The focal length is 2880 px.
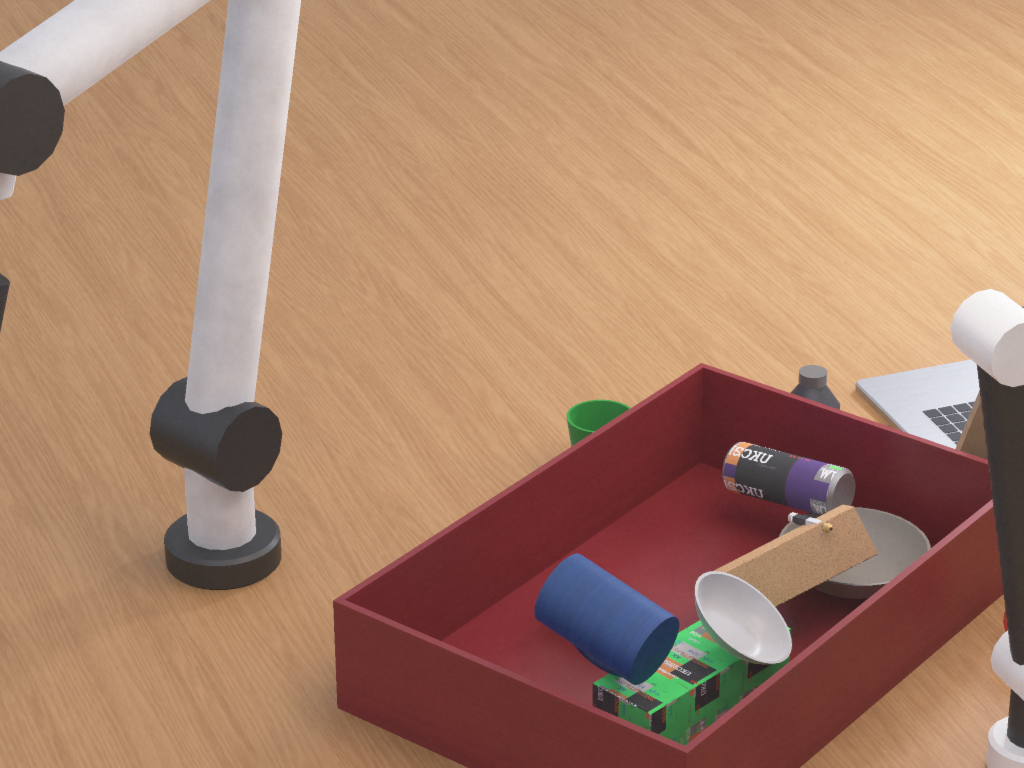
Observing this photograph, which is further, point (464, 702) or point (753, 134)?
point (753, 134)

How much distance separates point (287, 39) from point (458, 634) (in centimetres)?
60.4

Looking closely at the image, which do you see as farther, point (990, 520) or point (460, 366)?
point (460, 366)

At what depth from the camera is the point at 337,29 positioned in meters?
4.309

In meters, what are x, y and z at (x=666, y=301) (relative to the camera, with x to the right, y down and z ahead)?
(0.187, -0.100, 3.492)

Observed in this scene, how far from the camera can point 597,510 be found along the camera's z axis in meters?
2.991

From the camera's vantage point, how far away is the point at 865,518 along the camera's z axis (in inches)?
116.77

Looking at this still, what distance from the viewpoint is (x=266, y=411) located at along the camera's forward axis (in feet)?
9.406

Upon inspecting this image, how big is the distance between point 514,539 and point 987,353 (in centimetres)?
66.6

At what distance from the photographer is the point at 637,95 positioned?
4.073 metres

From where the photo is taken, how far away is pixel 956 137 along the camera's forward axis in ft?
12.902

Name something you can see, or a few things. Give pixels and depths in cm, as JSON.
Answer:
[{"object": "mug", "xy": [606, 619], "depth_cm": 256.4}, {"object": "box", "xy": [805, 556], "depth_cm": 278.7}]

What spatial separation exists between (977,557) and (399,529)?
0.607 m

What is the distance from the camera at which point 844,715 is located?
8.806 ft

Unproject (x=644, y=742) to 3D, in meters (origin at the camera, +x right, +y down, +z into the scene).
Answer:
(0.114, 0.309, 2.483)

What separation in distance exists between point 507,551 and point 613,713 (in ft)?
0.974

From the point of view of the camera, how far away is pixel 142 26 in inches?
101.33

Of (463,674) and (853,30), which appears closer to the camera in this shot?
(463,674)
